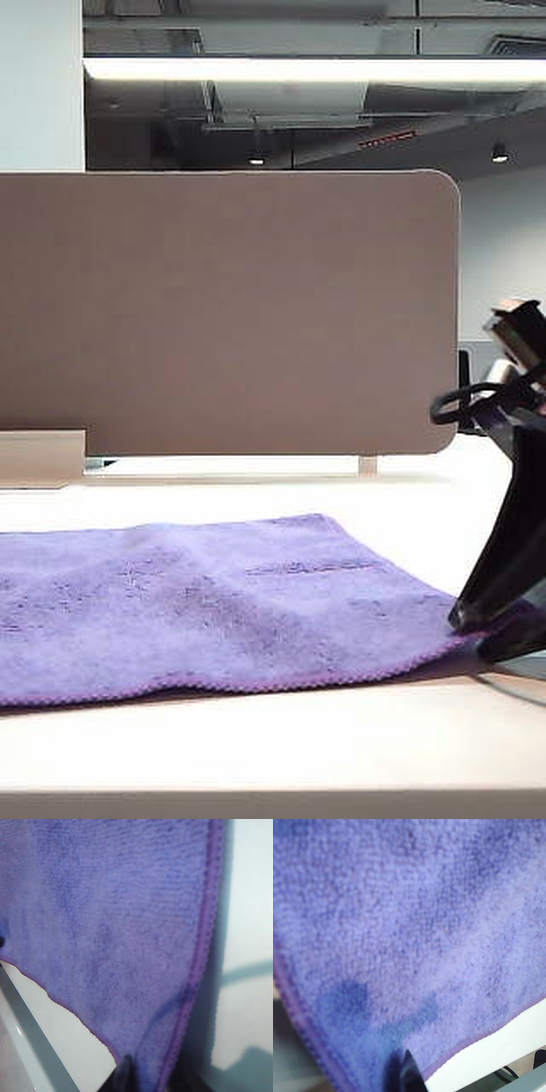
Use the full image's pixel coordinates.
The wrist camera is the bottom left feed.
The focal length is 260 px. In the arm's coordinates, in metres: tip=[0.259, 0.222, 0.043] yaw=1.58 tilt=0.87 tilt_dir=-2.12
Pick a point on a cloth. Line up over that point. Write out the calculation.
Cloth: pixel (104, 921)
Where the gripper would land: (162, 1050)
Gap right in the picture ≈ -0.039 m
Gap up in the picture ≈ 0.048 m
Picture right, in the arm's axes = (cos(yaw), sin(yaw)) = (cos(1.58), sin(1.58)) = (-0.009, 1.000)
Picture up, in the arm's axes = (-sin(yaw), cos(yaw)) = (-1.000, -0.009)
Move = gap right × picture right + gap up × picture up = -0.039 × (-0.009, 1.000) + 0.048 × (-1.000, -0.009) = (-0.048, -0.039) m
Goal = tip + move = (0.259, 0.222) + (-0.048, -0.039) = (0.211, 0.183) m
Length of the move = √((-0.048)² + (-0.039)²) = 0.062 m
Already lined up (within 0.02 m)? 0.062 ≥ 0.02, so no
